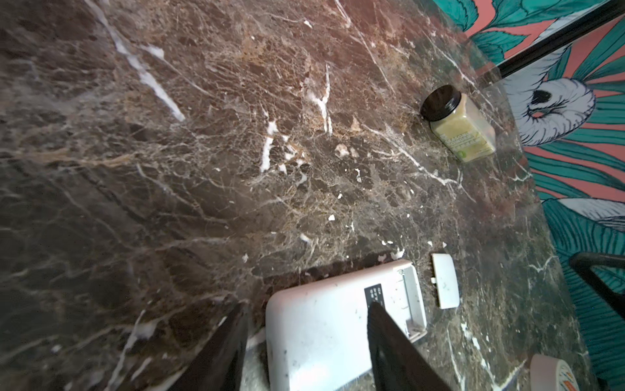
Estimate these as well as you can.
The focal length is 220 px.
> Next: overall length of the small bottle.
10.9 centimetres
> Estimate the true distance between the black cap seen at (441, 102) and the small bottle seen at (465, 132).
5.0 centimetres
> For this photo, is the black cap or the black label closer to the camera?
the black label
